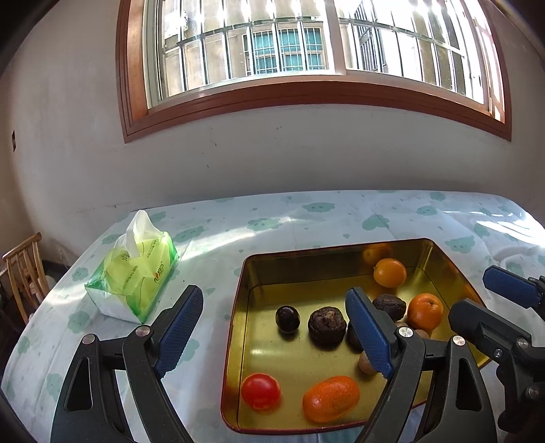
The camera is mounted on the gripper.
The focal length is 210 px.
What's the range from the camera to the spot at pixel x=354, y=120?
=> 492 millimetres.
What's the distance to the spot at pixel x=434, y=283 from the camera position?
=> 204 millimetres.
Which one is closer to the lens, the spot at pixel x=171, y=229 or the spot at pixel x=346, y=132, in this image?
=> The spot at pixel x=171, y=229.
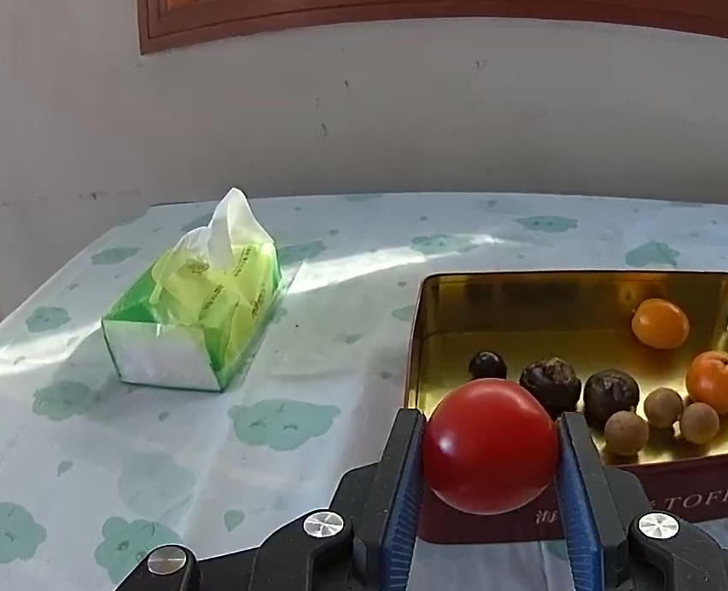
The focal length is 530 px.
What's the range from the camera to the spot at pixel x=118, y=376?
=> 370 millimetres.
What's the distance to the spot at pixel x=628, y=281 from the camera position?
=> 331 millimetres.
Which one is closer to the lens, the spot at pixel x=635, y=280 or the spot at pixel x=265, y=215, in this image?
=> The spot at pixel x=635, y=280.
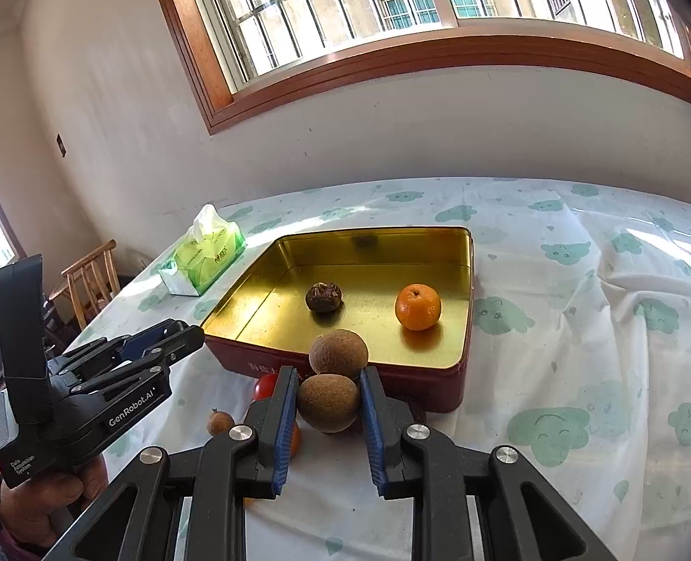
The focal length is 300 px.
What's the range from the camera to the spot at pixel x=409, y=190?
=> 522 millimetres.
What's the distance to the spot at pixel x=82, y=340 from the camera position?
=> 420 millimetres.
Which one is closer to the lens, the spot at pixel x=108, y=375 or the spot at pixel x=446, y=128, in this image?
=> The spot at pixel x=108, y=375.
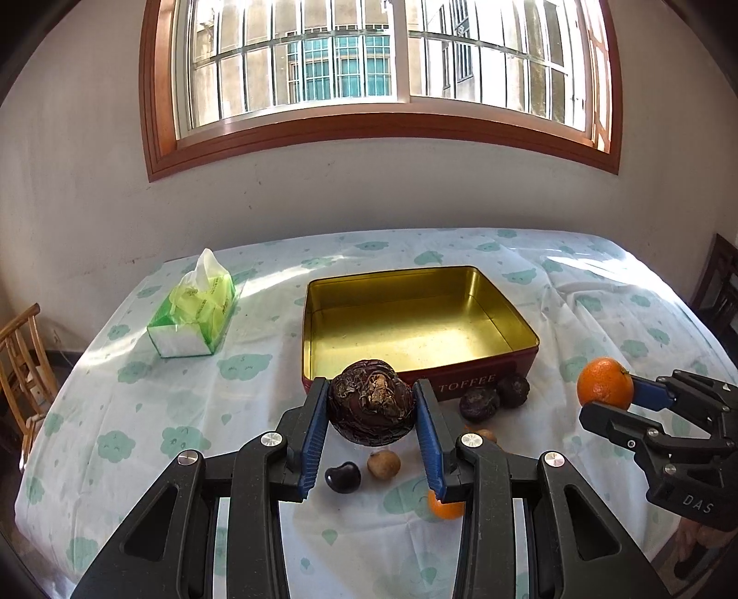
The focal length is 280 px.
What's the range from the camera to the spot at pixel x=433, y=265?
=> 493 millimetres.
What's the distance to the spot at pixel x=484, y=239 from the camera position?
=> 597 millimetres.
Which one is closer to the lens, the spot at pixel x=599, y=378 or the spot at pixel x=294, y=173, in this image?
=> The spot at pixel x=599, y=378.
